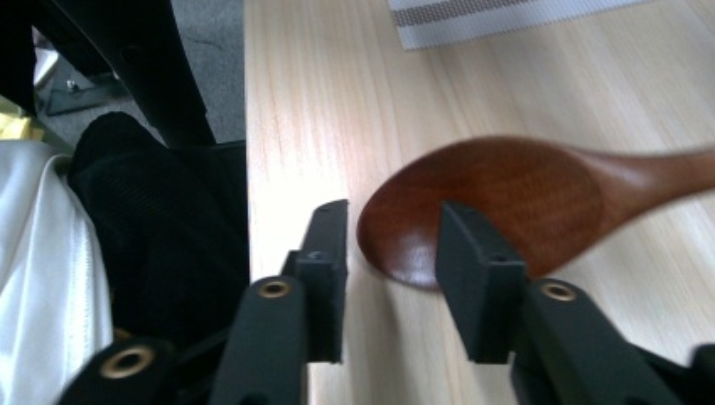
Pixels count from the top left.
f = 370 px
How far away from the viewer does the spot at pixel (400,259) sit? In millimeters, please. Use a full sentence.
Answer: The distance between the lens and the spot at pixel (400,259) is 97mm.
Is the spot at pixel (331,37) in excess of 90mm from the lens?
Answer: yep
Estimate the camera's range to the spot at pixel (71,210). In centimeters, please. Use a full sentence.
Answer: The camera sees the spot at pixel (71,210) at a depth of 19cm.
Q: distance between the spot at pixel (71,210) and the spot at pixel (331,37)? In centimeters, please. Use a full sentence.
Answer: The estimated distance from the spot at pixel (331,37) to the spot at pixel (71,210) is 16cm.
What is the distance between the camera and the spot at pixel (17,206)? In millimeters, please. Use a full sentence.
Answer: The spot at pixel (17,206) is at a depth of 178mm.
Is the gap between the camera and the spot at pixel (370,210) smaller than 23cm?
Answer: yep
